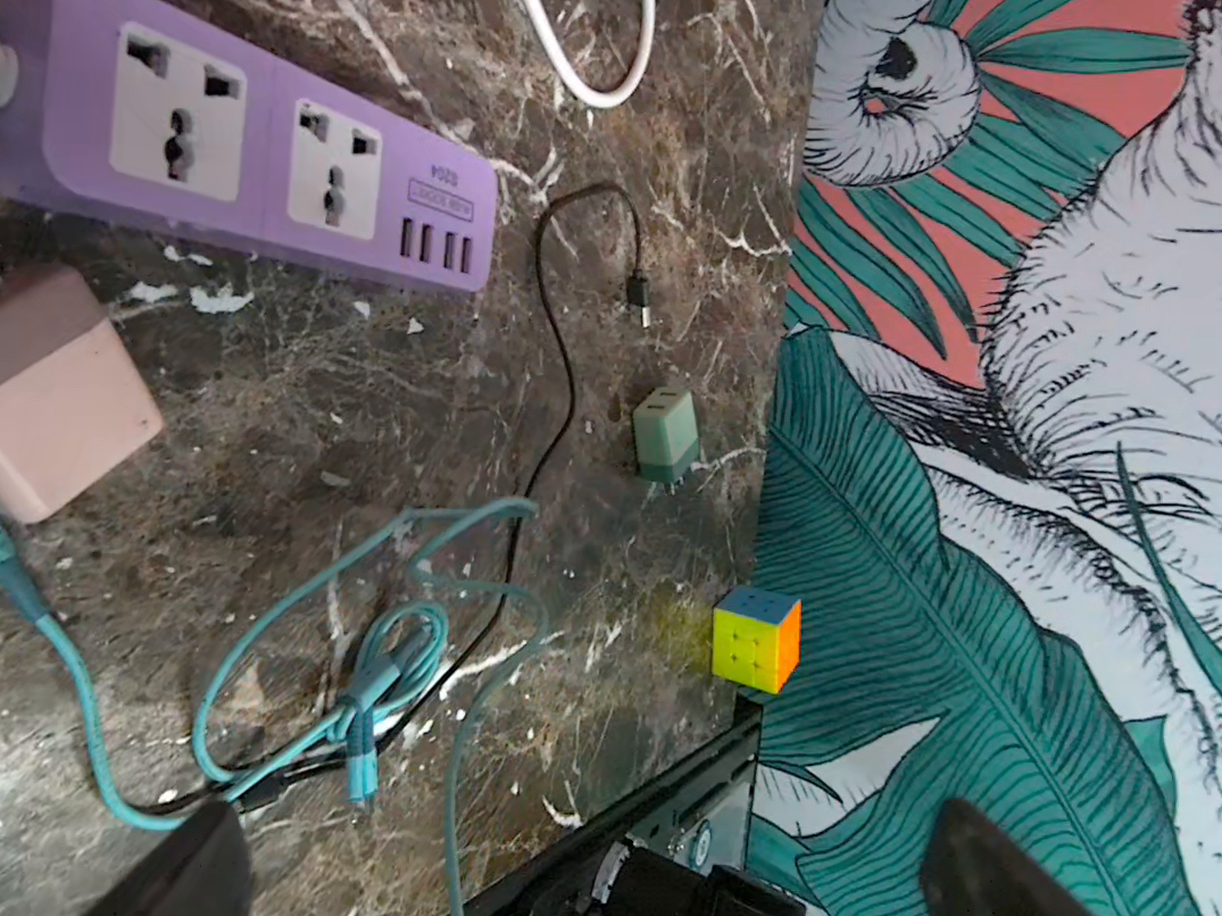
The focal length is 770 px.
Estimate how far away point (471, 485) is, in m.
0.353
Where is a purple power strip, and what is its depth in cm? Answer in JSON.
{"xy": [163, 130], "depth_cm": 19.2}
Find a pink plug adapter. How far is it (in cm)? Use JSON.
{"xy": [19, 385], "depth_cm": 17.4}
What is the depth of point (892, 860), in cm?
68.6
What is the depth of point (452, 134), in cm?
32.3
